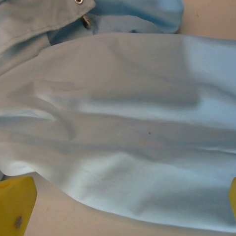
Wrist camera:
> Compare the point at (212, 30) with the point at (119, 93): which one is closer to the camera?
the point at (119, 93)
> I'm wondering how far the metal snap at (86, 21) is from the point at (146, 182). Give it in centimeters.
23.7 centimetres
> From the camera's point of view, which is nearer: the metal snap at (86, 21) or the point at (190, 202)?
the point at (190, 202)
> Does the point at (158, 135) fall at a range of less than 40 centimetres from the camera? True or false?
true
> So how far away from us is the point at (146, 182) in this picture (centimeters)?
14.2 centimetres
